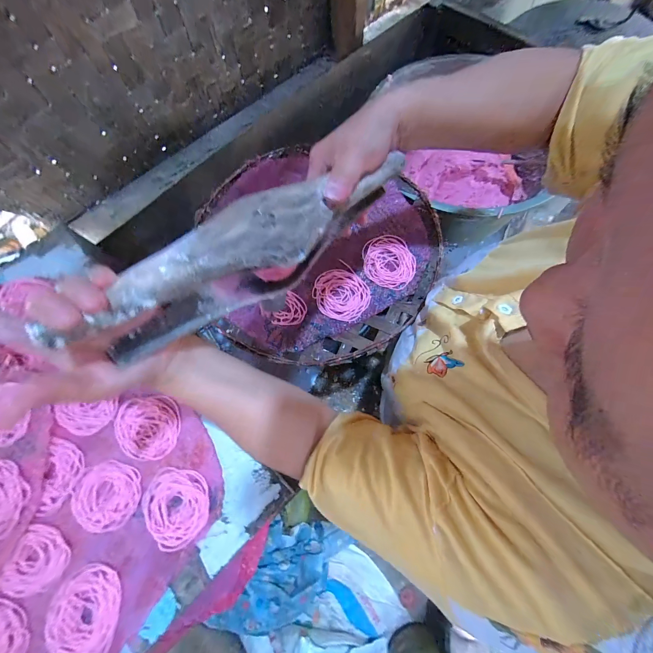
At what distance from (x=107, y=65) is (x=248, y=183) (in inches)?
12.00

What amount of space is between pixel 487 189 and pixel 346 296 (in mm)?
450

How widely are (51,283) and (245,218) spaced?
1.240 feet

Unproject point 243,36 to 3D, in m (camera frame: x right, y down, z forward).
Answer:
(-0.175, -0.608, 0.595)

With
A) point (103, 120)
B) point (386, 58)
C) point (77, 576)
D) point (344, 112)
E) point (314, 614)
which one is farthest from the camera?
point (314, 614)

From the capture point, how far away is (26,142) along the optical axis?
48.5 centimetres

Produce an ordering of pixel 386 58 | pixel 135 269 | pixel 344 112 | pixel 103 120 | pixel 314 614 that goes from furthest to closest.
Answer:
1. pixel 314 614
2. pixel 344 112
3. pixel 386 58
4. pixel 103 120
5. pixel 135 269

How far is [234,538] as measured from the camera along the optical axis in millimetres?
309

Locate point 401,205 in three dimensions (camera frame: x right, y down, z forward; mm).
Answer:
(122, -196, 461)

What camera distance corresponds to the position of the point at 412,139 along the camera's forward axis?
28.8cm

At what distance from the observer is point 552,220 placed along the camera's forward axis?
646 mm

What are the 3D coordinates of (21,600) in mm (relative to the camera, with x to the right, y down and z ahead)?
(-321, 288, 299)

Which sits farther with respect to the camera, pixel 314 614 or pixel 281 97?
pixel 314 614

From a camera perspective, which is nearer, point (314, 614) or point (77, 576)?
point (77, 576)

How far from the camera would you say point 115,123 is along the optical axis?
0.547 metres

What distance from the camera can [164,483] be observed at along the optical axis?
1.067 feet

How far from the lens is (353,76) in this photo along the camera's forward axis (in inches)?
26.97

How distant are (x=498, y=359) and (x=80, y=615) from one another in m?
0.481

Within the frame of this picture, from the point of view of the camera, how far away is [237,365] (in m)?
0.284

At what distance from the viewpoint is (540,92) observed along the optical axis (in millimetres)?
252

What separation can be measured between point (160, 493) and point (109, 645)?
132mm

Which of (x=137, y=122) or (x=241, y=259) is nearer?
(x=241, y=259)

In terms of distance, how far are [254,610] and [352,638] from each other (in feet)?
1.226
